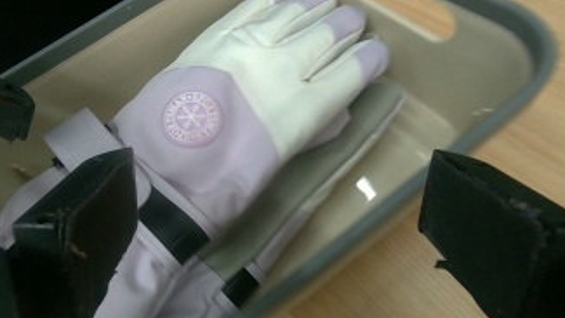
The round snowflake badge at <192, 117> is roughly 3 cm across.
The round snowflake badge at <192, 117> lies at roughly 19 cm from the camera.
